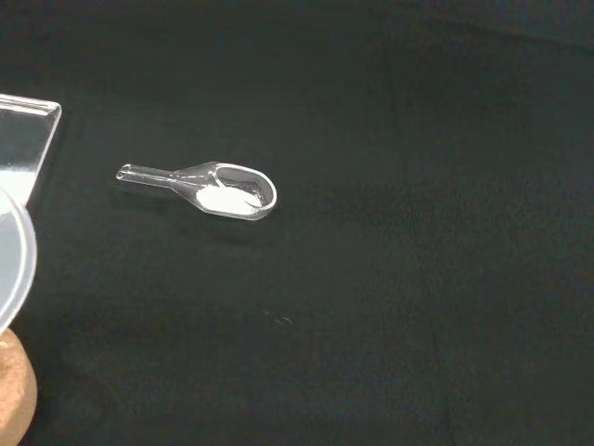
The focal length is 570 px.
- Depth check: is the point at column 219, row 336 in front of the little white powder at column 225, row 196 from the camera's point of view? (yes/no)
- yes
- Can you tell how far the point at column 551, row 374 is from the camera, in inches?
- The camera is 14.9 in from the point at column 551, row 374.
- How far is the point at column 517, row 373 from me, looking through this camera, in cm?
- That's 37.2 cm.
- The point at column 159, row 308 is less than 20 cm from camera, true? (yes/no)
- no
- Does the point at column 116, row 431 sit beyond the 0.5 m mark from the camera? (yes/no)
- no
